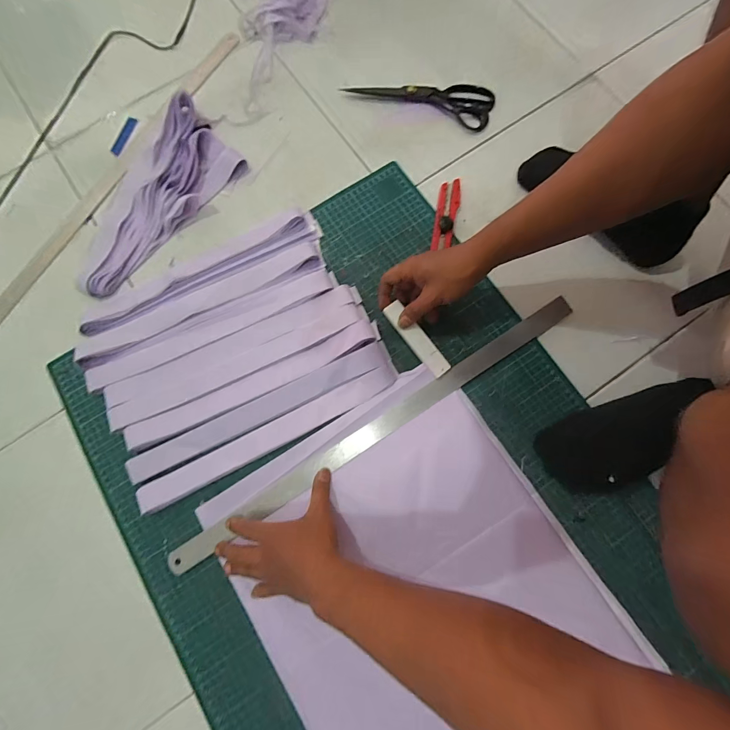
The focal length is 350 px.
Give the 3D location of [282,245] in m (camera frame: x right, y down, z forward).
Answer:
(-0.121, -0.174, 0.510)

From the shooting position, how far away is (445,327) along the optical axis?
48.9 cm

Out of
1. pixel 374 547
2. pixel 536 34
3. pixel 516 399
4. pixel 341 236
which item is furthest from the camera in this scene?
pixel 536 34

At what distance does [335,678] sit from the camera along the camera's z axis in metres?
0.419

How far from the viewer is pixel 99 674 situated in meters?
0.432

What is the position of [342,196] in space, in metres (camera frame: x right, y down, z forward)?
(-0.035, -0.260, 0.536)

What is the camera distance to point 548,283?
0.506 meters

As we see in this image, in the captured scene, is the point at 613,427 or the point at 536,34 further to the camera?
the point at 536,34

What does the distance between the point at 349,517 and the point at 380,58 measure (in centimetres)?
74.7

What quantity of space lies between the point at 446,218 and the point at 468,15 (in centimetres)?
42.7

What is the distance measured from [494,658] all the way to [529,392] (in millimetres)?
328

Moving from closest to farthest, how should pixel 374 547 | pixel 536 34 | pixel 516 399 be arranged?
pixel 374 547 → pixel 516 399 → pixel 536 34

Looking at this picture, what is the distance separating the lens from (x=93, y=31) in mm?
1417

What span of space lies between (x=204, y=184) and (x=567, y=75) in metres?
0.628

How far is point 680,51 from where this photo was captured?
555mm

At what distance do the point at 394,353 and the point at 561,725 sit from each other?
37.0 cm

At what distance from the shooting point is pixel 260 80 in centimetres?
58.5

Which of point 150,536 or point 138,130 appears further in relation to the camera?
point 138,130

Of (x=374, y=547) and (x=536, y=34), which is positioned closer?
(x=374, y=547)

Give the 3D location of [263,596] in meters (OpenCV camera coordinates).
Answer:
(-0.122, 0.278, 0.419)

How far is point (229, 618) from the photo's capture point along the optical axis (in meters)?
0.429

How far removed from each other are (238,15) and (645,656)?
41.94 inches

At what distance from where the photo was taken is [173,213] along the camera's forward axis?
51.7 cm
